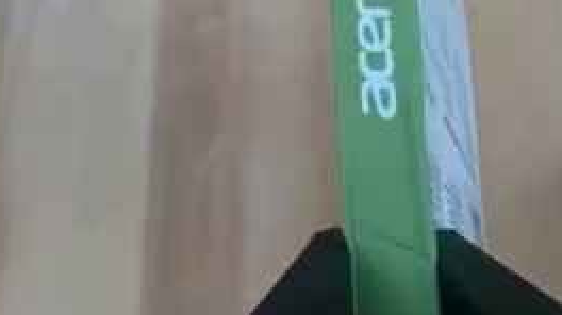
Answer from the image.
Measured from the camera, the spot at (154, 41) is 20.9 centimetres away.
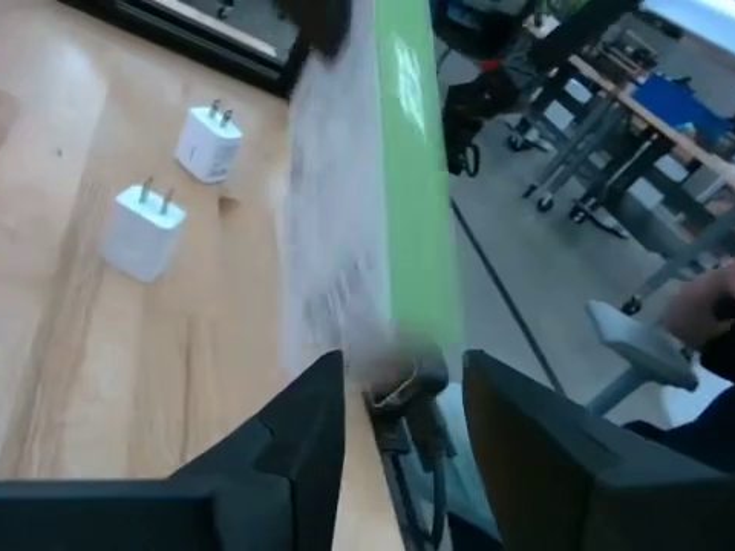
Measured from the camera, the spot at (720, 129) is 337.5 centimetres away.
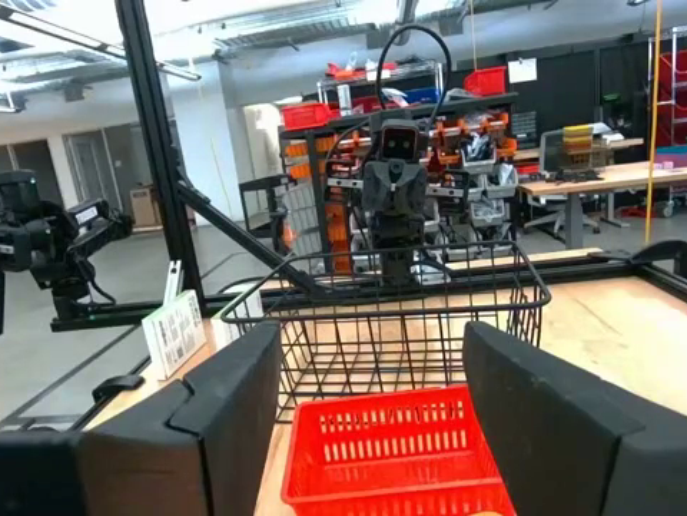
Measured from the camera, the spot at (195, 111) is 470.0 centimetres away.
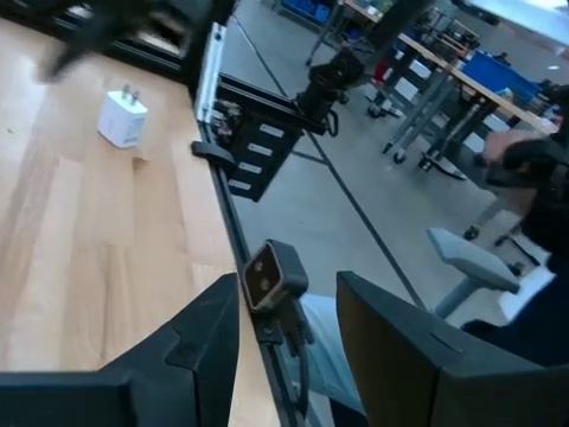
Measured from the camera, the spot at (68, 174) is 32.4 centimetres away.
